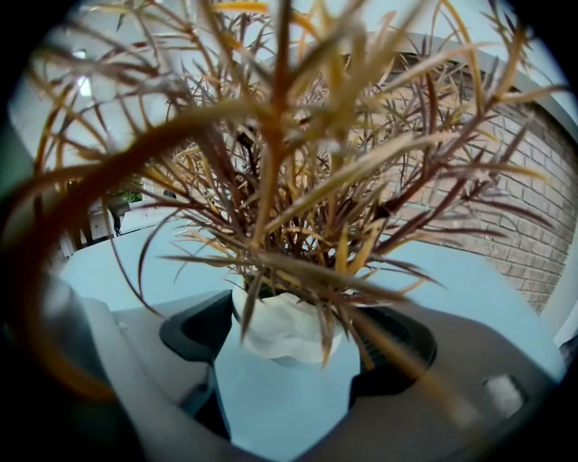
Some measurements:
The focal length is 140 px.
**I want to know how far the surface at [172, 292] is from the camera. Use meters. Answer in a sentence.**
Along the camera's viewing axis, the surface at [172, 292] is 0.148 metres out.

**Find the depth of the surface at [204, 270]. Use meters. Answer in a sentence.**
The scene depth at the surface at [204, 270] is 0.203 metres.

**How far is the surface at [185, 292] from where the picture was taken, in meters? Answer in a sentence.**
From where the picture was taken, the surface at [185, 292] is about 0.152 metres away.

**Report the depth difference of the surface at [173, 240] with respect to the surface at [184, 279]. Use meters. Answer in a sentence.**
How much farther the surface at [173, 240] is than the surface at [184, 279] from the camera: 0.119 metres.

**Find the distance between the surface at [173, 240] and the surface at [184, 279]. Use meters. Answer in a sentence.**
The surface at [173, 240] and the surface at [184, 279] sit about 0.192 metres from each other.

